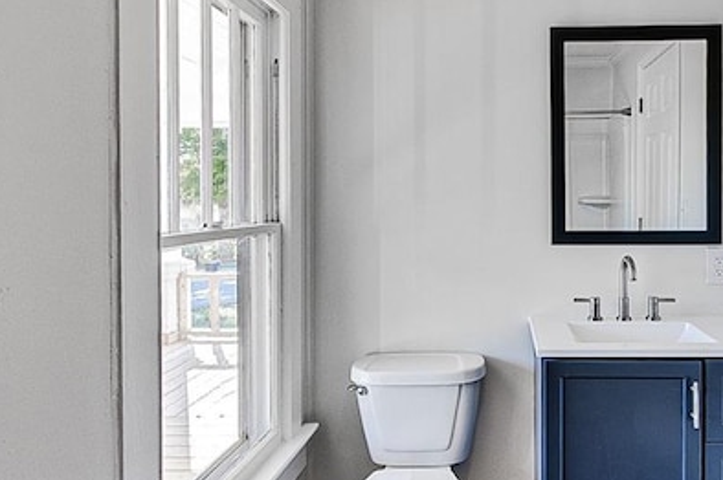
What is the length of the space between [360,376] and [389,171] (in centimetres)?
76

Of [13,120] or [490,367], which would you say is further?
[490,367]

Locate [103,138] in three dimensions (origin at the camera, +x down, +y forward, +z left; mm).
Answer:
(-175, 1544, 445)

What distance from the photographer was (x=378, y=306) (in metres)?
3.11

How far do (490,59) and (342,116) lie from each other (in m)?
0.56

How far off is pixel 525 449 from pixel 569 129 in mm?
1155

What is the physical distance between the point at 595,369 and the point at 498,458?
2.67 ft

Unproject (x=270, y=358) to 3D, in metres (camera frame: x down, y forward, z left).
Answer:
(0.38, 2.77, 0.29)

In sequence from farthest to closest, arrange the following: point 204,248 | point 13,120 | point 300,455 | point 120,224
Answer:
1. point 300,455
2. point 204,248
3. point 120,224
4. point 13,120

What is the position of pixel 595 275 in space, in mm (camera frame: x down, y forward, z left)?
(127, 3025, -834)

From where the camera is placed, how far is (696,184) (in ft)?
9.78

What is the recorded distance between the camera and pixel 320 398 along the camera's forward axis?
3.15m

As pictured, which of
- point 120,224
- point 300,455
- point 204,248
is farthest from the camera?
point 300,455

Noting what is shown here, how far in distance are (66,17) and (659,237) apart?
2198 mm

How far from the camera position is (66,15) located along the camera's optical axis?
4.67 ft

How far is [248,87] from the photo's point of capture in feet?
8.78

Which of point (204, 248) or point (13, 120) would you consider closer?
point (13, 120)

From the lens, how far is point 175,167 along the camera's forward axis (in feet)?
6.69

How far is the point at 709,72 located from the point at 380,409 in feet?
5.33

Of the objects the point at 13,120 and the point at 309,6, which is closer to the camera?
the point at 13,120

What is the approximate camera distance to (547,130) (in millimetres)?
3043

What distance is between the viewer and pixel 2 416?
1.21 meters

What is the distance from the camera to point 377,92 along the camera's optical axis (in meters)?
3.12
